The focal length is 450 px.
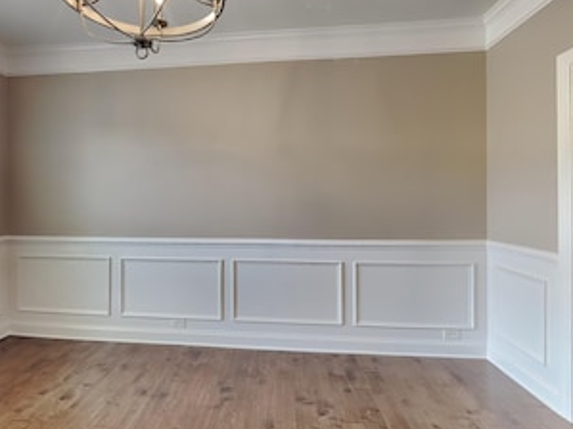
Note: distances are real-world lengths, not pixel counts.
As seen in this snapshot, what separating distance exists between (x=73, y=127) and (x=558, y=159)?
3.93 metres

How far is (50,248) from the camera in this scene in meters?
4.15

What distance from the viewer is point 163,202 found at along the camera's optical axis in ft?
13.4

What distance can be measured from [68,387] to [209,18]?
2649mm

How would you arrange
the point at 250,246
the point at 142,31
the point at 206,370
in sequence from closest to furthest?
the point at 142,31
the point at 206,370
the point at 250,246

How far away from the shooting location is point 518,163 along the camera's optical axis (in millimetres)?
3453

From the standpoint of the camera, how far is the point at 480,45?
391cm

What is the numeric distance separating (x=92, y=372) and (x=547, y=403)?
3174 mm

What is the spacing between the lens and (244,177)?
4.05m

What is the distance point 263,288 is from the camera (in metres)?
4.06

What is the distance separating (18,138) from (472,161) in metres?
4.20

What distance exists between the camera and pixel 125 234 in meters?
4.11

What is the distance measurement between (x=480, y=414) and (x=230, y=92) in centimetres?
311

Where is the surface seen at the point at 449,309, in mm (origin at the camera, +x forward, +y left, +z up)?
(3976, -1350, -812)

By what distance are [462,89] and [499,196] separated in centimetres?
95

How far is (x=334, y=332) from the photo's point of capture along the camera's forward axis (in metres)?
4.02

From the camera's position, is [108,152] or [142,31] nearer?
[142,31]

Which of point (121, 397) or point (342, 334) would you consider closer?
point (121, 397)

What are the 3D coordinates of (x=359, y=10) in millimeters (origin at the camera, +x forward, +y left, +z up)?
(3566, -532, 1584)

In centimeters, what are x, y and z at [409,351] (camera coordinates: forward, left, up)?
(397, -102, -118)

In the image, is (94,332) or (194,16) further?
(94,332)

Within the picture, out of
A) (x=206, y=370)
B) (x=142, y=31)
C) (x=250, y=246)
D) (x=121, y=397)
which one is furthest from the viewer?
(x=250, y=246)

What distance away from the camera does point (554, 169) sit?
2996 millimetres
